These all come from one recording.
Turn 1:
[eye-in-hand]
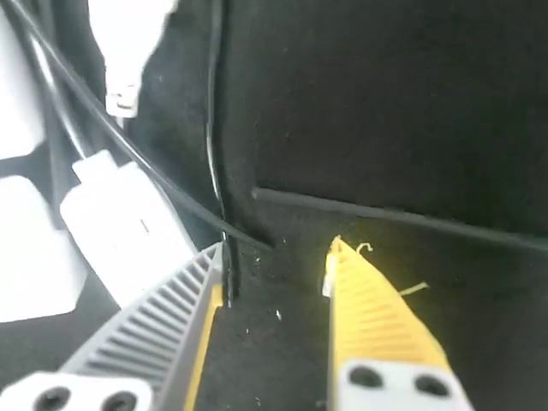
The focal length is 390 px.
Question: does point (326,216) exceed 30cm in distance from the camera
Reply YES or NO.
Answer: NO

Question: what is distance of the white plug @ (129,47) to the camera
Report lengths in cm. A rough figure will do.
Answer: 13

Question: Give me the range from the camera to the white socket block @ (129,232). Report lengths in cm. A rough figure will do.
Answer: 14

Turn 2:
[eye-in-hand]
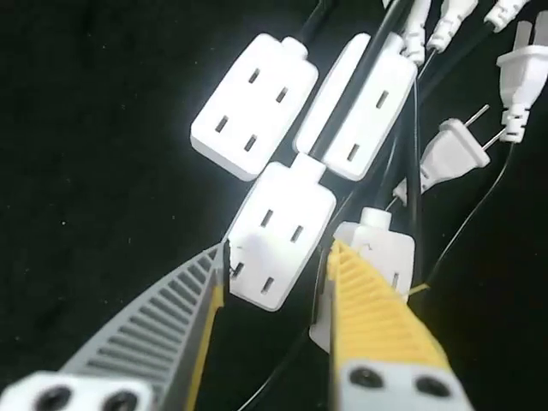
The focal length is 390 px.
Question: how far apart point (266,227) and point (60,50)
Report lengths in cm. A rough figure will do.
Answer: 11

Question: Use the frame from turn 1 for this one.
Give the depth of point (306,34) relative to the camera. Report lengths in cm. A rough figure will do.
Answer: 13

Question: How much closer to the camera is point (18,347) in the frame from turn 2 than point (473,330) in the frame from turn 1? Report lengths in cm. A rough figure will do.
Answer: 2

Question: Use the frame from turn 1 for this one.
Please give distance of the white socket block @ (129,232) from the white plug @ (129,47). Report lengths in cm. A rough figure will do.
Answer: 6

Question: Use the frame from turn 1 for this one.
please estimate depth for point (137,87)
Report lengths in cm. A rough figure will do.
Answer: 13

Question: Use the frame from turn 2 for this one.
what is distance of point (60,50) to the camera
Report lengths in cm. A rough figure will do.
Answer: 16

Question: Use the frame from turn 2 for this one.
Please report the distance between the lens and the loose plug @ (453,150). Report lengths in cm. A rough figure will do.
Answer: 17

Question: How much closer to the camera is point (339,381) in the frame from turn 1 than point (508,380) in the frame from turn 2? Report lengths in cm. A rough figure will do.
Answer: 10

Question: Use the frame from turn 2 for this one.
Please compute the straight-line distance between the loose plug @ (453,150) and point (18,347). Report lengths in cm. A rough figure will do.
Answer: 19

